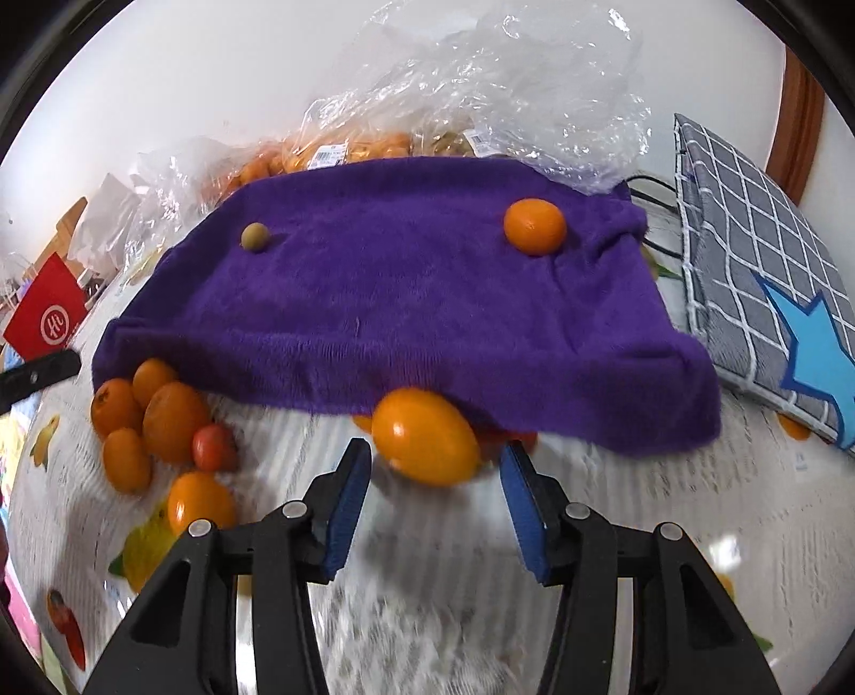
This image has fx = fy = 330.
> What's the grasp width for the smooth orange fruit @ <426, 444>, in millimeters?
Roughly 42 mm.
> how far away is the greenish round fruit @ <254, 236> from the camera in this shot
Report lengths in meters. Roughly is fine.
Roughly 0.22 m.
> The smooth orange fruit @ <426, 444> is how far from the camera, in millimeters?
Roughly 107 mm.
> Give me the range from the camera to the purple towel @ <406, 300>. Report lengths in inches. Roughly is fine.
Roughly 7 in.
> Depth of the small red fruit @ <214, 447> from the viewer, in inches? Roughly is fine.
Roughly 5 in.
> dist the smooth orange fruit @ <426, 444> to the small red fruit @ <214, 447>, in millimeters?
Roughly 93 mm.
